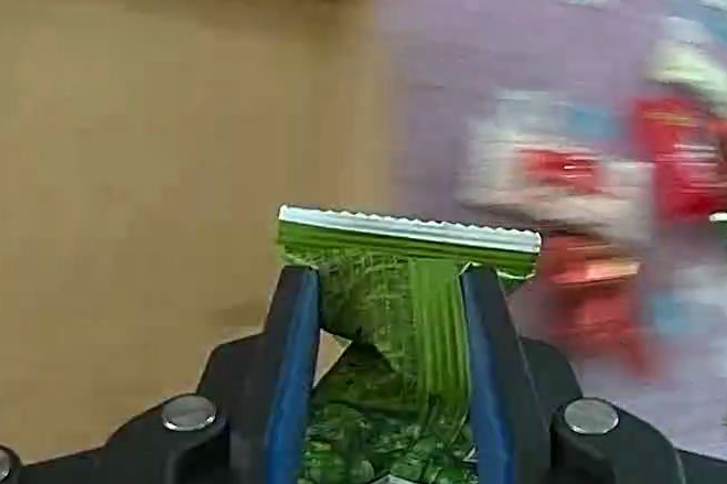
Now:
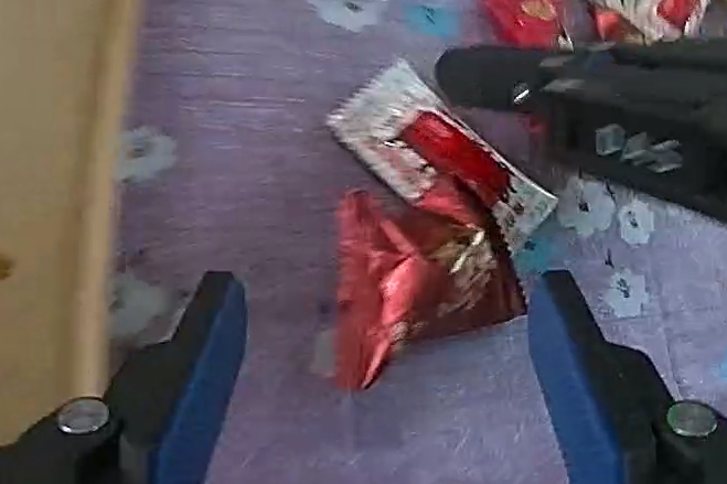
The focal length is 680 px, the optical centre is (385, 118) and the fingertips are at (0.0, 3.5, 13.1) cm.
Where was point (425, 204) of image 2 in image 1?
[579, 279]
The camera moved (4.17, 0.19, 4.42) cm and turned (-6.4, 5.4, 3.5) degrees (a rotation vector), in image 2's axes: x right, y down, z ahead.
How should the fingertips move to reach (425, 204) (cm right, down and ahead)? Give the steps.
In image 1: (579, 279)
Lens distortion: too large to triangulate
Depth by eye ≈ 19.9 cm
Right of the camera = (x − centre x) × depth / focal length = (425 − 385) × 19.9 / 680 = 1.2 cm
Down from the camera = (y − centre y) × depth / focal length = (204 − 118) × 19.9 / 680 = 2.5 cm
From the fingertips = (right, down, depth) − fingertips = (1.2, 2.5, 19.9) − (0.0, 3.5, 13.1) = (1.2, -1.0, 6.8) cm
Between the fingers? no
